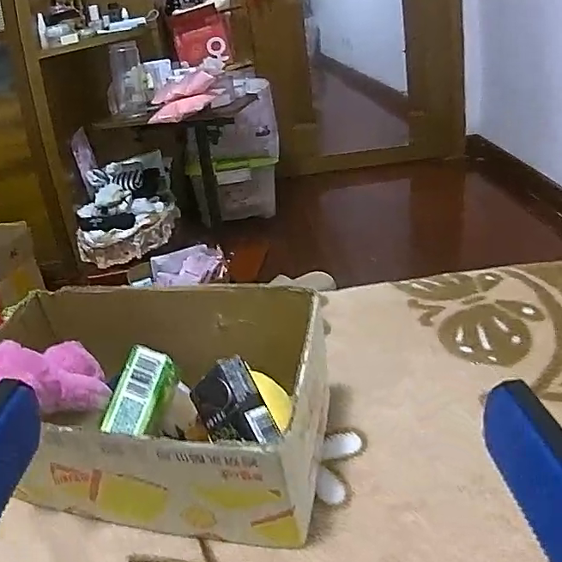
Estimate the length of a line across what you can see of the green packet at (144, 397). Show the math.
Actual size ≈ 3.3 cm
Edges: (114, 384), (164, 406)
Apparent size = √((164 - 114)² + (406 - 384)²) = 55 px
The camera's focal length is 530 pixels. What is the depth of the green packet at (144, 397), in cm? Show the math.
Distance = focal length × actual size / apparent size = 530 × 3.3 / 55 = 31.8 cm
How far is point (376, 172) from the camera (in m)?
2.162
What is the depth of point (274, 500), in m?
0.273
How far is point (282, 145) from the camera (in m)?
2.116
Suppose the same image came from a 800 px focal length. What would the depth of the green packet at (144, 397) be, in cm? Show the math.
Distance = focal length × actual size / apparent size = 800 × 3.3 / 55 = 48.0 cm
